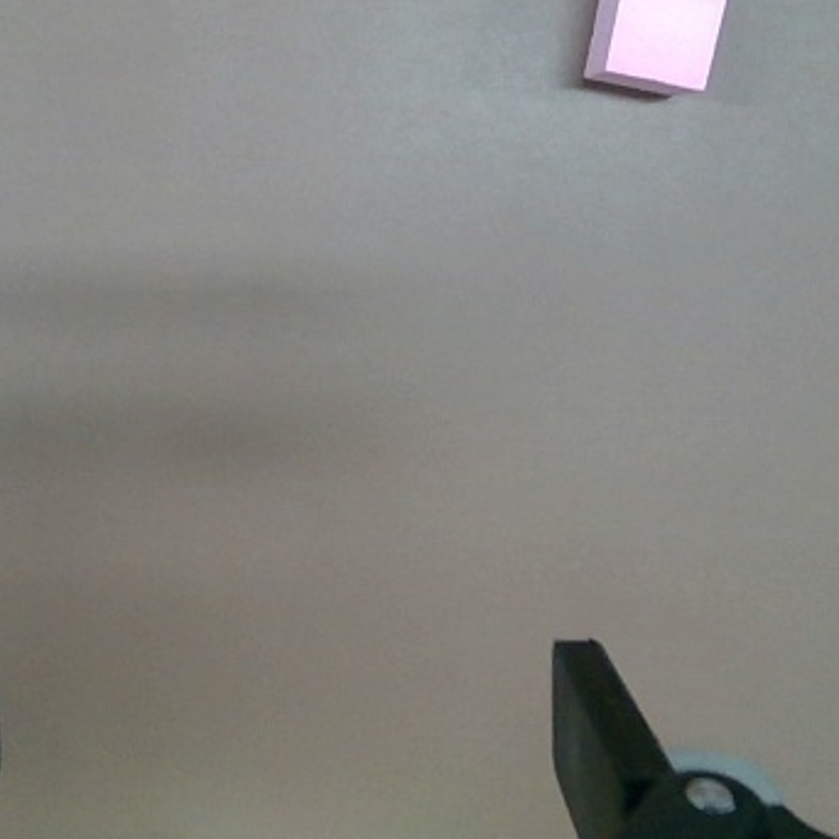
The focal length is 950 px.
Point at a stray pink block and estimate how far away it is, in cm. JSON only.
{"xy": [658, 18], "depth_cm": 54.0}
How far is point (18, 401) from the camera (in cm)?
64.9
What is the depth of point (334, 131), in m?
0.611
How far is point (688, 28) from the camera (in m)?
0.540
